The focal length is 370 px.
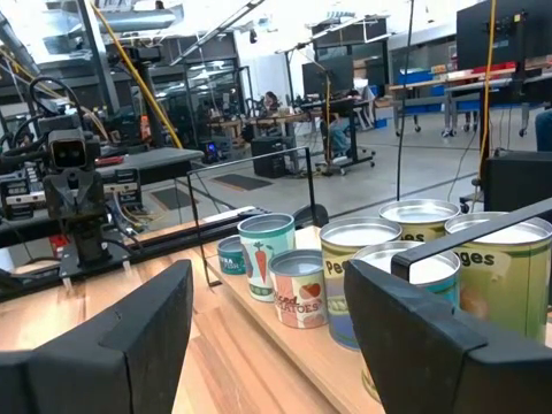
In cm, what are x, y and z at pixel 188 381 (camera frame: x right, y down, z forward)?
(-9.1, 17.9, 37.5)

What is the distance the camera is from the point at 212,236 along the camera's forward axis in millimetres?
770

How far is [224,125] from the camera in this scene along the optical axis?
200.48 inches

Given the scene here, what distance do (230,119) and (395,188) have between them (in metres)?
2.485

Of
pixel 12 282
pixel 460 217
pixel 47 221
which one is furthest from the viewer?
pixel 47 221

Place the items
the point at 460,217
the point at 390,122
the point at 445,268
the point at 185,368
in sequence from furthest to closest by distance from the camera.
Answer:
the point at 390,122, the point at 185,368, the point at 460,217, the point at 445,268

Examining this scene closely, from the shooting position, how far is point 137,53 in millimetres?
1222

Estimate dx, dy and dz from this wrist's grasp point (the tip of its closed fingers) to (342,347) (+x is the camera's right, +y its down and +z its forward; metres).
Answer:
(0.057, 0.104, 0.223)

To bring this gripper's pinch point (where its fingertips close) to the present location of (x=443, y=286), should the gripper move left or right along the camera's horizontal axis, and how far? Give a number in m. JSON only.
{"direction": "right", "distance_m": 0.104}

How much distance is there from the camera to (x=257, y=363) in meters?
0.390

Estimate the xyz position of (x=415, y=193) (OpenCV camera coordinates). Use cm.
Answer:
(126.1, -12.1, 353.9)

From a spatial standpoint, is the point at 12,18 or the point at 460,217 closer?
the point at 460,217

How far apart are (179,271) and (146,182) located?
105.6 centimetres

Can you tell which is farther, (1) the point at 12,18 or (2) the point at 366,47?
(2) the point at 366,47

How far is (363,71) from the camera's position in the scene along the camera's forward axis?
5.447 metres

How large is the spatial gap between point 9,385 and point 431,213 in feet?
1.142

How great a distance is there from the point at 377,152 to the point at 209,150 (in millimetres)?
2301

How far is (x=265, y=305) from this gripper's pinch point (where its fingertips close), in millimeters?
321

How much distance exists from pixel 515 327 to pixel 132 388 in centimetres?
30.0

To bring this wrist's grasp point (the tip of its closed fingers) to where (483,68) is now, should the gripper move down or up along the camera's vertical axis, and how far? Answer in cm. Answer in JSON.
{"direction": "up", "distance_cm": 96.4}

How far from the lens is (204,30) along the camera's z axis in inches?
197.62

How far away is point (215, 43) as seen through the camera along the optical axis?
5.158m

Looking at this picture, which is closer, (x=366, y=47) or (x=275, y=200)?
(x=275, y=200)

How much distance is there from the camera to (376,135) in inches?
229.39

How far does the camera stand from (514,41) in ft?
7.901

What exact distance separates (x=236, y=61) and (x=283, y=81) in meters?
0.720

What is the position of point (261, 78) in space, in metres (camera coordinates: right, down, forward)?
(-0.219, -1.827, 5.323)
